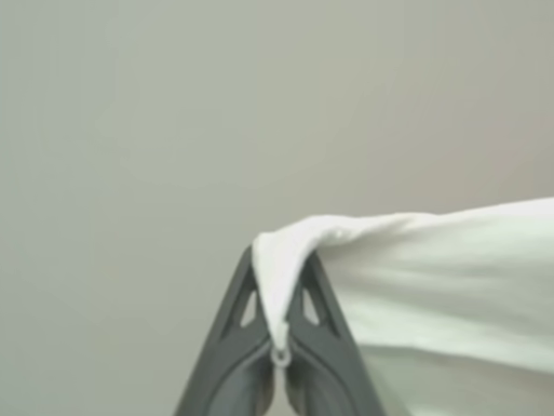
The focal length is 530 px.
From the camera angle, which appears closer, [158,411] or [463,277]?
[463,277]

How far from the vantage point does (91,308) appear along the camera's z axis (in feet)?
1.399

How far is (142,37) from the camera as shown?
0.374m

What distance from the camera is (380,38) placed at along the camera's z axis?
0.402 meters

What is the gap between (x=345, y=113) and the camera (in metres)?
0.413

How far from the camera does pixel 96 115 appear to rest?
38.6 cm

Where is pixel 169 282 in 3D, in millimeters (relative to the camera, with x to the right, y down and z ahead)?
(-90, 61, 430)

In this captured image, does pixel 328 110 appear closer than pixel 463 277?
No

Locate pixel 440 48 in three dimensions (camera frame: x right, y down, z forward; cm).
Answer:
(12.4, -12.3, 41.1)

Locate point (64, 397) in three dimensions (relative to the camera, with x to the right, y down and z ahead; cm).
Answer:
(-18.4, 16.3, 44.1)

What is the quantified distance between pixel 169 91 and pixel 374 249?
30.6cm

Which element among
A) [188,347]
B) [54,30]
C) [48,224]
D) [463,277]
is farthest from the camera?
[188,347]

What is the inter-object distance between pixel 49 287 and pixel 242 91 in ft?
0.725

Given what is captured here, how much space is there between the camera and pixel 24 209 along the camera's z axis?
40.0 cm

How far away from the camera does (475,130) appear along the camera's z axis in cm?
43.2

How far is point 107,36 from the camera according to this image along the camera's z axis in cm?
37.1

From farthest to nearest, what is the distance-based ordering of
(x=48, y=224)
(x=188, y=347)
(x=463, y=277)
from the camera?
(x=188, y=347) > (x=48, y=224) > (x=463, y=277)

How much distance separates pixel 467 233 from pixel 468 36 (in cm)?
34.0

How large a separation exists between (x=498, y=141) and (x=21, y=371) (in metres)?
0.440

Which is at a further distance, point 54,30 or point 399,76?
point 399,76

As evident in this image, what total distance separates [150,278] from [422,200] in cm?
23.2

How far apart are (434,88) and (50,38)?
0.945 ft

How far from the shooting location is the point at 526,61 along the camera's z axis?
42.3 cm
